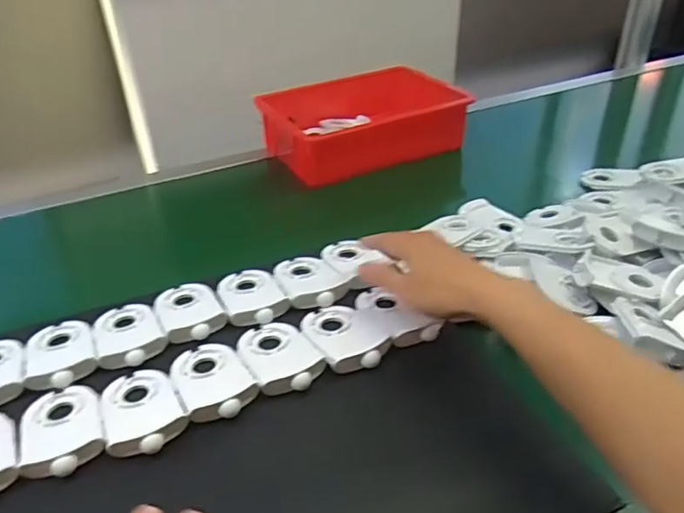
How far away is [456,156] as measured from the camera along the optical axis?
944 mm

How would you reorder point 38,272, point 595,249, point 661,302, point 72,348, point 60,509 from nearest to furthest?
1. point 60,509
2. point 72,348
3. point 661,302
4. point 595,249
5. point 38,272

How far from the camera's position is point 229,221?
98.6 cm

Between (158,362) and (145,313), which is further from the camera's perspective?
(145,313)

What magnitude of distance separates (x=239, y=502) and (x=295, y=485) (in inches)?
1.58

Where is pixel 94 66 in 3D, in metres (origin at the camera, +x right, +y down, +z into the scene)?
(-0.727, -0.557, 1.626)

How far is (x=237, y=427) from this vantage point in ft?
1.39

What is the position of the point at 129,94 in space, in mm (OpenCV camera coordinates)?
(-548, -418, 1435)

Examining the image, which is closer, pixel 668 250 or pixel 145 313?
pixel 145 313

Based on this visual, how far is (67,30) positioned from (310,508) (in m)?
1.62

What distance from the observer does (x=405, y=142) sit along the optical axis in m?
0.90

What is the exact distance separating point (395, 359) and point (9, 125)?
141.4cm

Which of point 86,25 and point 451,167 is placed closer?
point 451,167

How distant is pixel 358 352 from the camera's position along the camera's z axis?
470 millimetres

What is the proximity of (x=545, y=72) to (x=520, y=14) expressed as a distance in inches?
6.49

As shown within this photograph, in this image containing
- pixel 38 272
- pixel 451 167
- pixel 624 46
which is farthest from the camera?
pixel 624 46

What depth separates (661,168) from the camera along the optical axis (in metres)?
0.79

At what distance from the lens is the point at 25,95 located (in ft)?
4.89

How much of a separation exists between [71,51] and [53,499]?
5.005 feet

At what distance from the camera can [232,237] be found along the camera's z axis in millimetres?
987

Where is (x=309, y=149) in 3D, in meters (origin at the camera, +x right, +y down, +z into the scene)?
(-0.047, -0.154, 0.817)

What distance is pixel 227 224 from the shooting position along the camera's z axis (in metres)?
0.98

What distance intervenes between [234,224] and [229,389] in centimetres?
57.3
